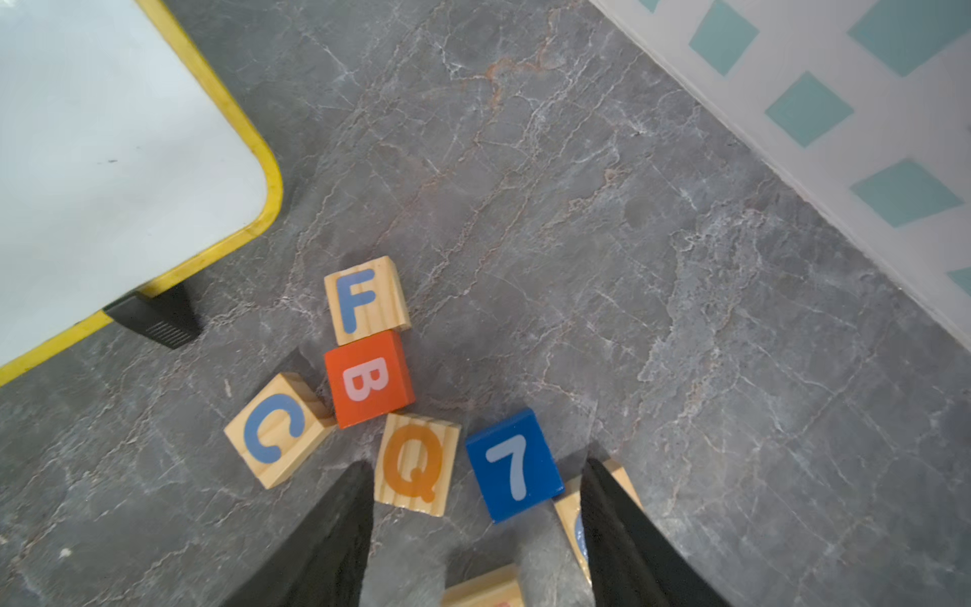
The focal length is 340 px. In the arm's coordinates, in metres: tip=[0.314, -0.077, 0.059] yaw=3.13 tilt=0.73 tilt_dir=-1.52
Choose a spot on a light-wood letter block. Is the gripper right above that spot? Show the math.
Light-wood letter block: at (416, 456)
Where the gripper would land: (484, 464)
Gap right in the picture ≈ -0.026 m
Gap up in the picture ≈ 0.003 m
Picture right, in the arm's axes = (cos(yaw), sin(yaw)) = (cos(3.13), sin(3.13)) = (-1.000, 0.012)
Picture up, in the arm's axes = (-sin(yaw), cos(yaw)) = (-0.012, -1.000)
Move = gap right × picture right + gap up × picture up = -0.026 × (-1.000, 0.012) + 0.003 × (-0.012, -1.000) = (0.026, -0.003) m
Target = tip + move = (0.314, -0.077) + (0.026, -0.003) = (0.340, -0.080) m
Distance to move = √(0.026² + (-0.003)²) = 0.026 m
Lined up (within 0.02 m)? 0.026 ≥ 0.02, so no
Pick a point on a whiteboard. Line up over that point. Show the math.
Whiteboard: at (133, 178)
Where the gripper would land: (484, 464)
Gap right in the picture ≈ -0.126 m
Gap up in the picture ≈ 0.093 m
Picture right, in the arm's axes = (cos(yaw), sin(yaw)) = (cos(3.13), sin(3.13)) = (-1.000, 0.012)
Picture up, in the arm's axes = (-sin(yaw), cos(yaw)) = (-0.012, -1.000)
Move = gap right × picture right + gap up × picture up = -0.126 × (-1.000, 0.012) + 0.093 × (-0.012, -1.000) = (0.125, -0.095) m
Target = tip + move = (0.314, -0.077) + (0.125, -0.095) = (0.439, -0.172) m
Distance to move = √(0.125² + (-0.095)²) = 0.157 m
Lined up before the move (within 0.02 m)? 0.157 ≥ 0.02, so no
